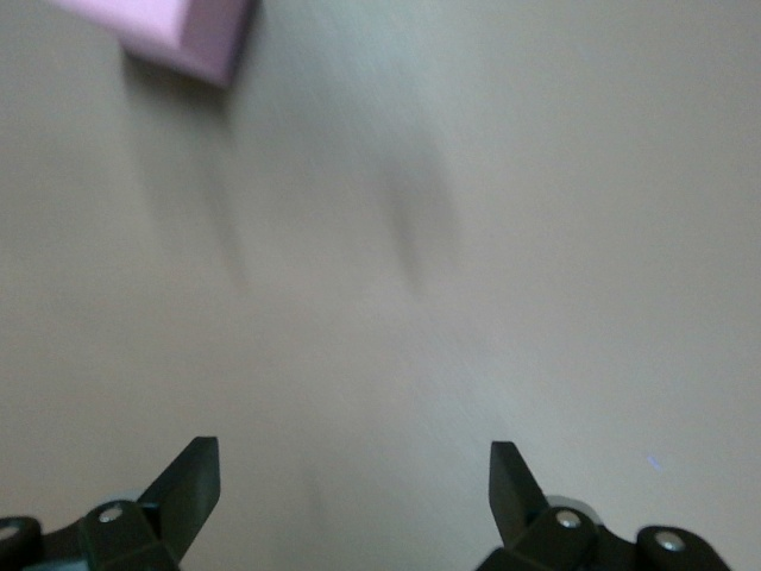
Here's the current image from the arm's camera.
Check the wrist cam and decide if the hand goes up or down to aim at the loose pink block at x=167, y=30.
up

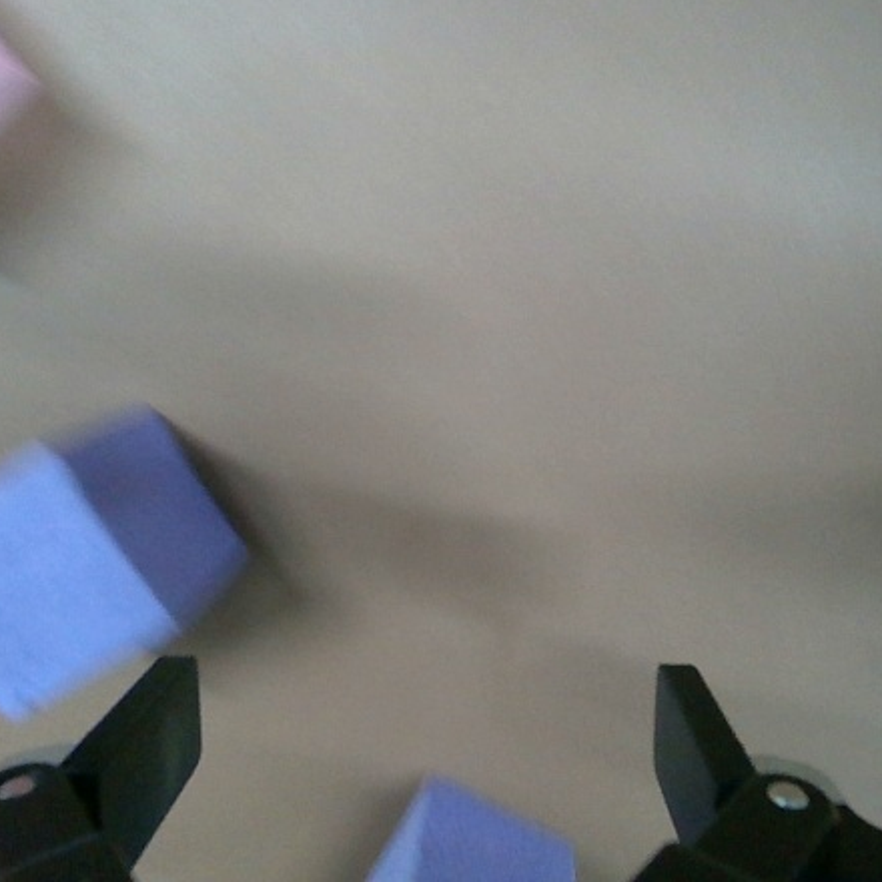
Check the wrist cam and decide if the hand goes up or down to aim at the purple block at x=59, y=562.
up

